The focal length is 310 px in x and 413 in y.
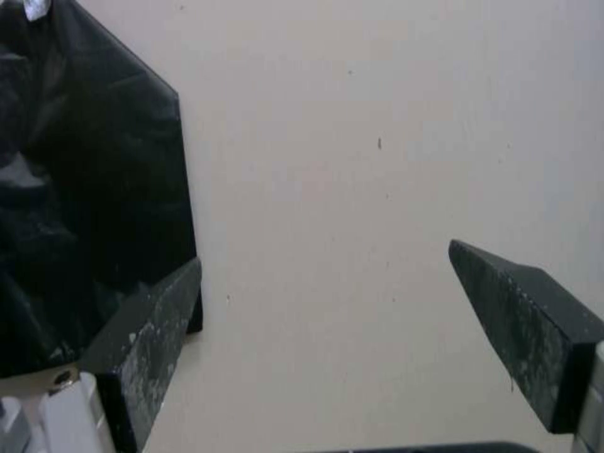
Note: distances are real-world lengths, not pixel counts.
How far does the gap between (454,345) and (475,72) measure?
29.8cm

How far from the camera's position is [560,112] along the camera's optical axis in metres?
0.440

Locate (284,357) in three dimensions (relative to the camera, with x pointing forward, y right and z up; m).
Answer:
(0.435, -0.026, -0.135)

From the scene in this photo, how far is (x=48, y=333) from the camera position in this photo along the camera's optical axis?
37.9cm

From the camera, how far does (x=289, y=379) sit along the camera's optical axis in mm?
438

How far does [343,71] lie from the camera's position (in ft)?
1.359

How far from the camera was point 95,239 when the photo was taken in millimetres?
384

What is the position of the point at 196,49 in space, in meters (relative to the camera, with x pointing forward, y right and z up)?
(0.398, -0.138, 0.178)

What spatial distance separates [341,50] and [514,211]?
30.8cm

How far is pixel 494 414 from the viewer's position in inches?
18.18

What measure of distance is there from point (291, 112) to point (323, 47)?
7.9 cm

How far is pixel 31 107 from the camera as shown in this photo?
1.193 ft

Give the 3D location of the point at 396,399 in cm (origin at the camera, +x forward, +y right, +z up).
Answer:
(45.1, 14.0, -18.8)

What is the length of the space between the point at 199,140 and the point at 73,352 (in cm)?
26.0

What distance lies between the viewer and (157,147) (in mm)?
389

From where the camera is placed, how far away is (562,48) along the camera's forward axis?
0.434 m

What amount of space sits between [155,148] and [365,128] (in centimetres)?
27.8

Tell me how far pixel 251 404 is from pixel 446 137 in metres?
0.398
